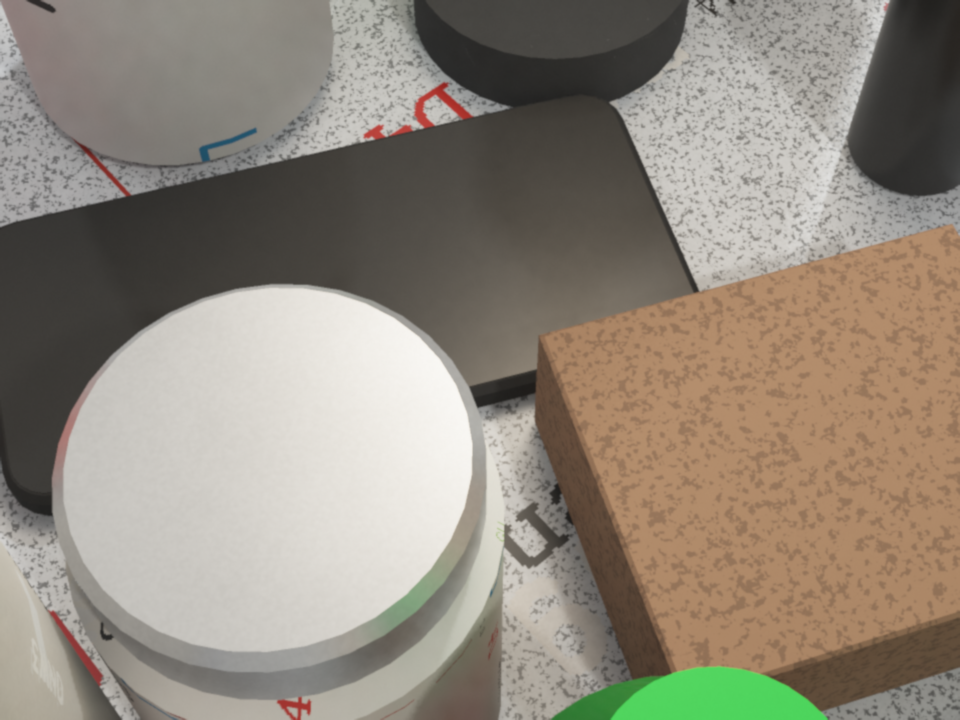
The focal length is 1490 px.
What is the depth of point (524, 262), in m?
0.336
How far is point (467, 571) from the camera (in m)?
0.206
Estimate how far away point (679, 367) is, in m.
0.288
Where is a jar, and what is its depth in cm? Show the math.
Location: (285, 516)
Opposite edges: (52, 501), (503, 501)
Size in pixels = 503 − 52 = 451 px
Physical size ≈ 6.4 cm
Distance = focal length × physical size / size in pixels = 1490 × 6.4 / 451 = 21.1 cm
